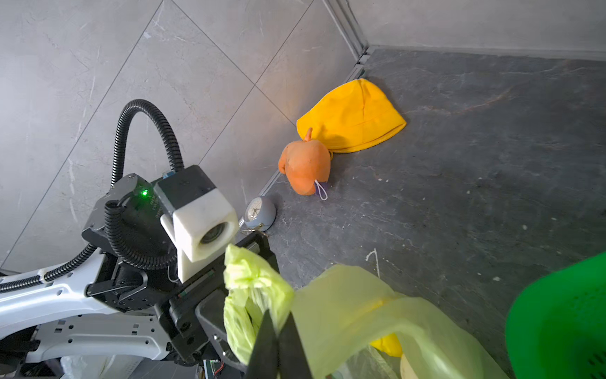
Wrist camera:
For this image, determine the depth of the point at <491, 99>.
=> Approximately 403 mm.
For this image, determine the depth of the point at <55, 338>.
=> Approximately 311 mm.
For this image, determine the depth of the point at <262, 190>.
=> Approximately 741 mm.
